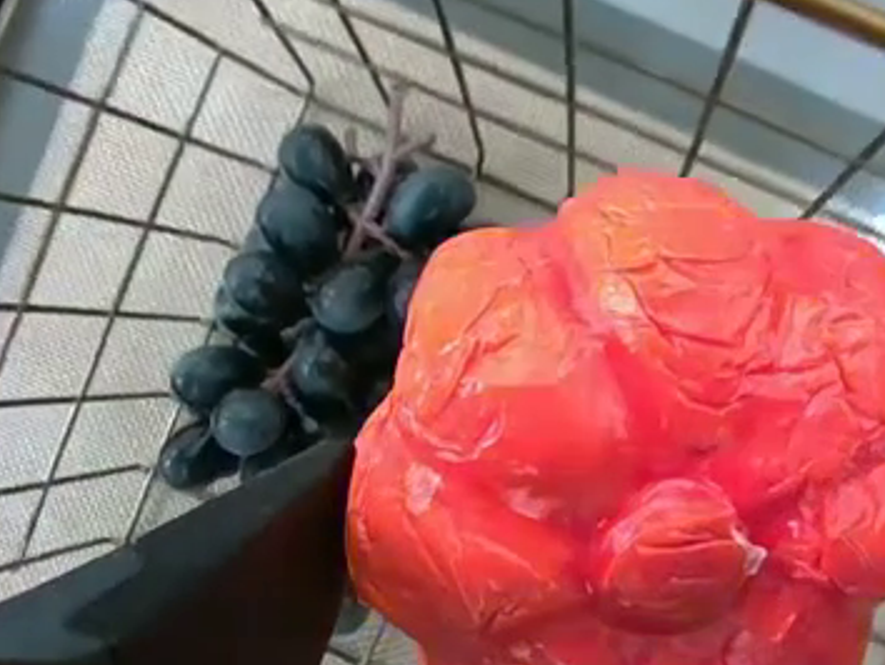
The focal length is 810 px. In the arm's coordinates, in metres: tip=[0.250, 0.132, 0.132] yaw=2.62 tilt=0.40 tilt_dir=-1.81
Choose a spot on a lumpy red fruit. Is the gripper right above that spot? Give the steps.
Lumpy red fruit: at (648, 466)
Going straight down, the gripper lands at: (639, 476)
Offset right in the image ≈ 0.002 m
Offset up in the image ≈ 0.005 m
Image right, in the arm's axes = (cos(yaw), sin(yaw)) = (cos(2.62), sin(2.62)) = (-0.867, 0.498)
Image up, in the arm's axes = (-sin(yaw), cos(yaw)) = (-0.498, -0.867)
Move = offset right × image right + offset up × image up = 0.002 × (-0.867, 0.498) + 0.005 × (-0.498, -0.867) = (-0.004, -0.003) m
Target = tip + move = (0.250, 0.132) + (-0.004, -0.003) = (0.246, 0.129) m
Length of the move = √((-0.004)² + (-0.003)²) = 0.005 m
Lined up (within 0.02 m)? 0.005 < 0.02, so yes
